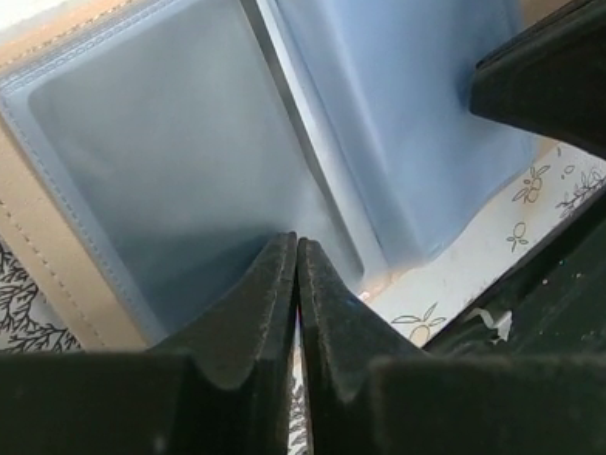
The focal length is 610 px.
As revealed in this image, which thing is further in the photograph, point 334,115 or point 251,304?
point 334,115

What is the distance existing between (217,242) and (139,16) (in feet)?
0.17

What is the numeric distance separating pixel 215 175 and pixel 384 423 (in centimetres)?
10.6

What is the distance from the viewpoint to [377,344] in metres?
0.08

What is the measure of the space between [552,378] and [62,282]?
10.9cm

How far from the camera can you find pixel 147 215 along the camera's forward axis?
0.421 feet

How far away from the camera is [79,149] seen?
117mm

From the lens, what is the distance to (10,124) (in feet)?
0.36

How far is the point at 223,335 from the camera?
0.286 ft

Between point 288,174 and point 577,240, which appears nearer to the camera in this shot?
point 288,174

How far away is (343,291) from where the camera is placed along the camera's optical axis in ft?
0.35

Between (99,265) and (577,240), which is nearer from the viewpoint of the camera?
(99,265)

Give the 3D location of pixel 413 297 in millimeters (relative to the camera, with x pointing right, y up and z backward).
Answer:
(34, -21, -187)

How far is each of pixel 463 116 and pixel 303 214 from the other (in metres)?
0.06

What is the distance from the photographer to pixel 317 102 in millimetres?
145

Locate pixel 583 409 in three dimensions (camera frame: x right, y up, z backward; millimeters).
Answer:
(15, -10, -33)

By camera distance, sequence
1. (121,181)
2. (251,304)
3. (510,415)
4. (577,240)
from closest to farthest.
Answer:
1. (510,415)
2. (251,304)
3. (121,181)
4. (577,240)

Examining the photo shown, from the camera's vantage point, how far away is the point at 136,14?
0.12 metres

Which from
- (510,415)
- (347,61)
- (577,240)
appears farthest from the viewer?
(577,240)

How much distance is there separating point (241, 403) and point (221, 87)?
97 millimetres

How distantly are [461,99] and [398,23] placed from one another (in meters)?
0.03

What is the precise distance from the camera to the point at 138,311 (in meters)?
0.13

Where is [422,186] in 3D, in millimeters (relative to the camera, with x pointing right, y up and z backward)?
(33, 11, -165)
